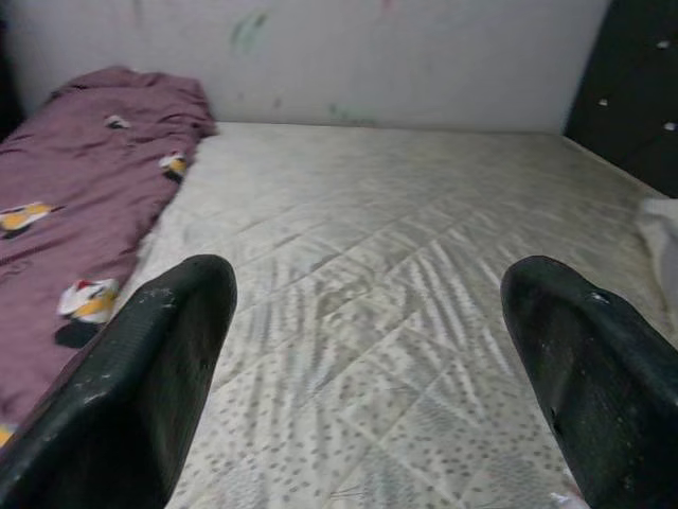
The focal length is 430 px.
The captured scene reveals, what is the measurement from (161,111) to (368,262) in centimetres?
80.9

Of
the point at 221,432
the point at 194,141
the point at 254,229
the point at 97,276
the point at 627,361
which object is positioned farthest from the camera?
the point at 194,141

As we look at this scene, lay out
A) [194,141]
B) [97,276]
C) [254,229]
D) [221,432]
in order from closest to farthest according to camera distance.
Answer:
1. [221,432]
2. [97,276]
3. [254,229]
4. [194,141]

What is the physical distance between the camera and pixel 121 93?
1217 millimetres

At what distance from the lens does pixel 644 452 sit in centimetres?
6.0

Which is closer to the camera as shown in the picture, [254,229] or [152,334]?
[152,334]

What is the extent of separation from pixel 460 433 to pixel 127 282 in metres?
0.548

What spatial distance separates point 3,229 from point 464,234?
0.866 metres

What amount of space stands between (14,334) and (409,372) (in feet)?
1.696

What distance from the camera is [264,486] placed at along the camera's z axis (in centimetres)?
44.2

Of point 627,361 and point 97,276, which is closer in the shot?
point 627,361

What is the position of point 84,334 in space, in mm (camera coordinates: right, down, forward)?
(-347, 105, 574)

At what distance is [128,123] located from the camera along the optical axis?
1.151 meters

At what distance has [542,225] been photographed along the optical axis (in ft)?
3.177

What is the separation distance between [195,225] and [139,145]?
380mm

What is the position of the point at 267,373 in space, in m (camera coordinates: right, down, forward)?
(-0.099, 0.154, 0.563)

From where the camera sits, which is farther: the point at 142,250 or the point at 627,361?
the point at 142,250

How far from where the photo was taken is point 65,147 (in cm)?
102.3

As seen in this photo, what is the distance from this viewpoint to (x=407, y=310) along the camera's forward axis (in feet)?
2.252

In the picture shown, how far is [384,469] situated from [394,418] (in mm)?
66

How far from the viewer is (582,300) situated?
7.4 cm

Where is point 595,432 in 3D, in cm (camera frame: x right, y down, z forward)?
(4.1, 2.9, 7.0)

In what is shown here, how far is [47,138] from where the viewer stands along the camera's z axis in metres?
1.041
